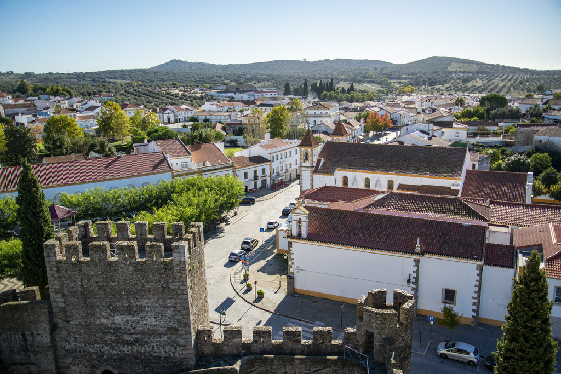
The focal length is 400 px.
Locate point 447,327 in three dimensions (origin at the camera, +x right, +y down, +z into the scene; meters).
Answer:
(10.34, 8.72, 24.53)

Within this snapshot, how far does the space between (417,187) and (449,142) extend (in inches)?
1356

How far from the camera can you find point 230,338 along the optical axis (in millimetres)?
15578

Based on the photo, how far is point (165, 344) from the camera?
15.3 m

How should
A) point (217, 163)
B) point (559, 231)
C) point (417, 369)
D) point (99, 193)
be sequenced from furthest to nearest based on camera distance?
point (217, 163), point (99, 193), point (559, 231), point (417, 369)

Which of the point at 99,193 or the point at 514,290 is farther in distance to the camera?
the point at 99,193

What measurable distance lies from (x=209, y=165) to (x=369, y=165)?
72.5 feet

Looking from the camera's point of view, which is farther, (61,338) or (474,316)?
(474,316)

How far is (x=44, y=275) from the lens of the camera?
66.2 ft

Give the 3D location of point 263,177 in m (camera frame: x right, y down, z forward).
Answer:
(-2.60, -1.40, 59.72)

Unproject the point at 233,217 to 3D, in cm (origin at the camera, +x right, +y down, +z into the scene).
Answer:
(-553, 352, 4622)

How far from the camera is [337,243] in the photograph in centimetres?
2659

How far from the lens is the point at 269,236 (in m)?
40.3

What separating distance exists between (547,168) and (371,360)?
172ft

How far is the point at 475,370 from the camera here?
20734mm

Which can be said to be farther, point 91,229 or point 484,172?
point 484,172

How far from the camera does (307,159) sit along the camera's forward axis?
145 feet

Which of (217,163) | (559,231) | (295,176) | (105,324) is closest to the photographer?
(105,324)

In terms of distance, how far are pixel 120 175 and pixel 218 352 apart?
106ft

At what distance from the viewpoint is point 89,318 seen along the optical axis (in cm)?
1524

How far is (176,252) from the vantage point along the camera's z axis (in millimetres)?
14312

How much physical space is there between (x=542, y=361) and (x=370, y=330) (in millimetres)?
7298

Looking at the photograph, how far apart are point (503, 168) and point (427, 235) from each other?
1586 inches
